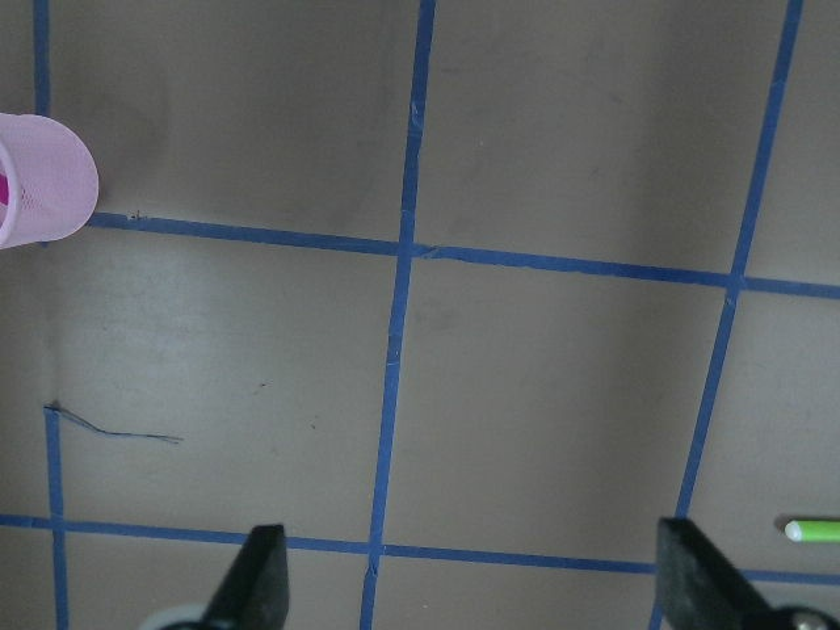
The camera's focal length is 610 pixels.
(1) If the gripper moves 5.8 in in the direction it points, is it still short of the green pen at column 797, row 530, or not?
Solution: Yes.
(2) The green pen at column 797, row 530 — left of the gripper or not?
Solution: No.
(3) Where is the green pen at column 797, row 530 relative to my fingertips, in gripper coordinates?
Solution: Right: 11.2 in / down: 5.9 in / forward: 12.2 in.
